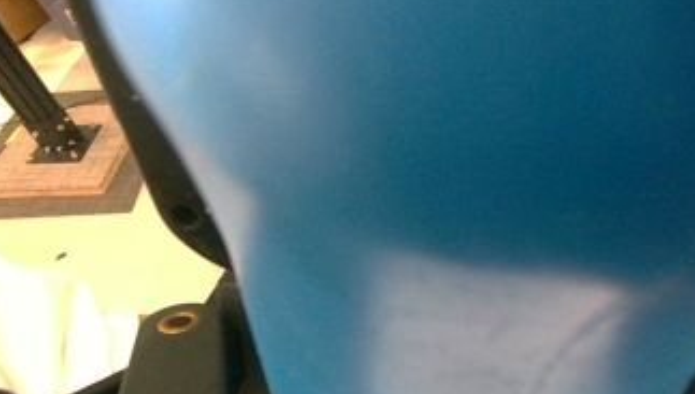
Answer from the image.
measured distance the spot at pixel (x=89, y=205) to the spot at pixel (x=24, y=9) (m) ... 1.16
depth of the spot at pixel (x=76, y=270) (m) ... 1.19
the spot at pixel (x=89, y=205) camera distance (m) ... 1.34
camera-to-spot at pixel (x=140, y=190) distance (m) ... 1.36
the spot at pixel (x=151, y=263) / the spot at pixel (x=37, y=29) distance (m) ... 1.47
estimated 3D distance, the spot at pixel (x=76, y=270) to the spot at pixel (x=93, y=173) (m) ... 0.34
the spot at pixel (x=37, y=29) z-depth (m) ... 2.06
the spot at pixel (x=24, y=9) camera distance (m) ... 1.97
